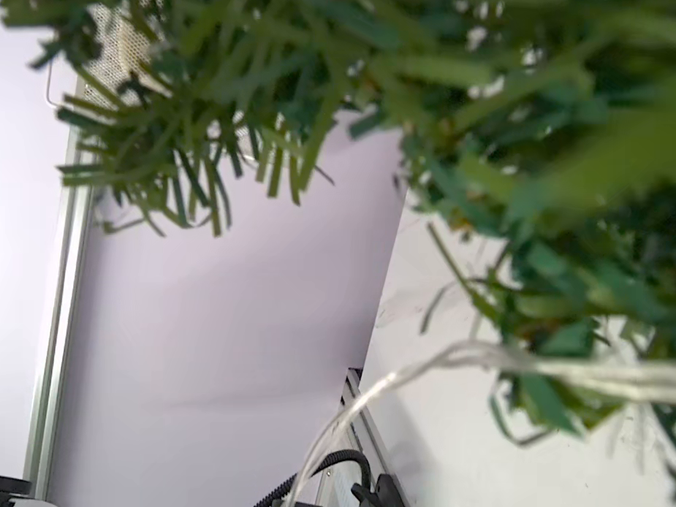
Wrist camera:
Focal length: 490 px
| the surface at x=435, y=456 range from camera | 42 cm |
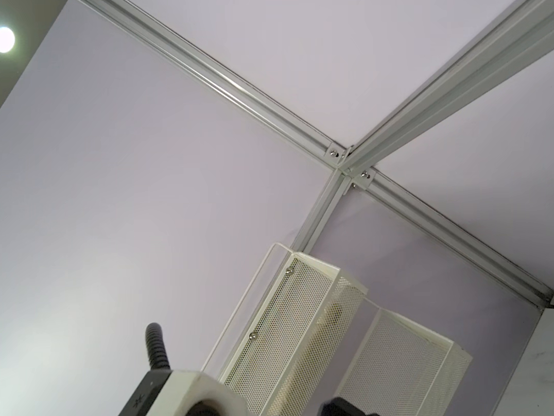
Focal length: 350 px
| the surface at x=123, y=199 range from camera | 57 cm |
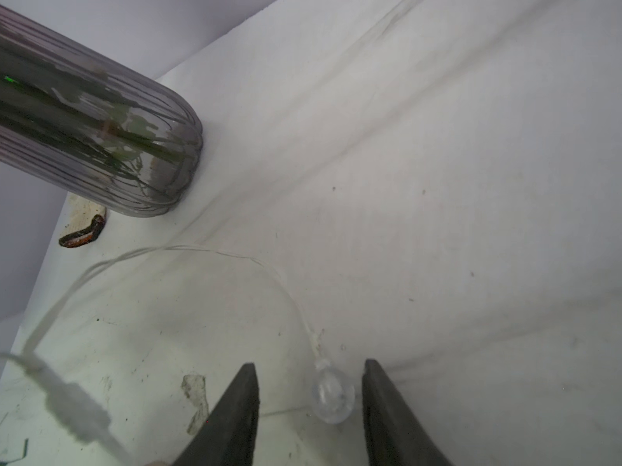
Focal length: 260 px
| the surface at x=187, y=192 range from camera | 22 cm |
